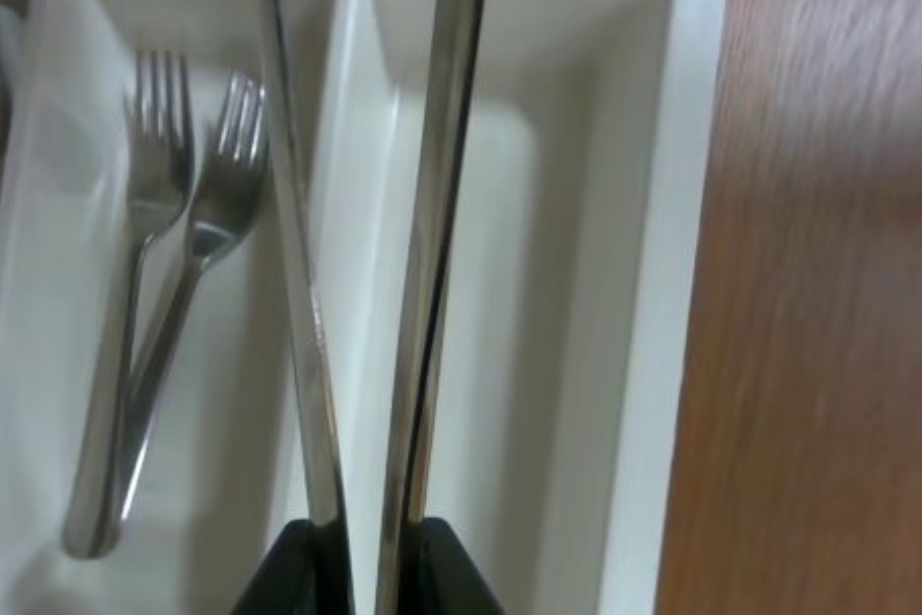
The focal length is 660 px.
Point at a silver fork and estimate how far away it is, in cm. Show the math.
Pixel: (161, 159)
Edge pixels: (95, 558), (174, 56)
Apparent span = √((174 − 95)² + (558 − 56)²) = 508 px
Real span ≈ 19.5 cm
Distance = focal length × real span / apparent span = 660 × 19.5 / 508 = 25.3 cm
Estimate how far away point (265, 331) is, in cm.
24.8
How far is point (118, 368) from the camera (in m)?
0.254
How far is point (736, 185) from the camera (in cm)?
23.4
